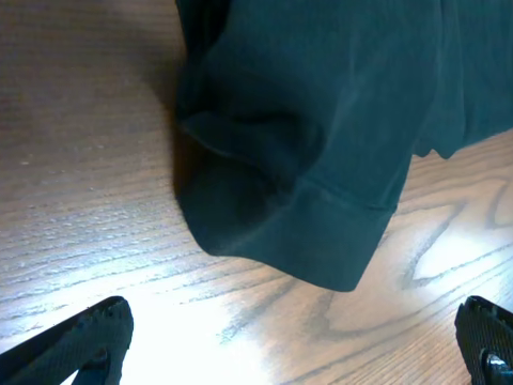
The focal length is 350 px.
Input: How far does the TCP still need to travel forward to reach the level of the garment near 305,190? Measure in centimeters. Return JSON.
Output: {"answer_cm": 10}
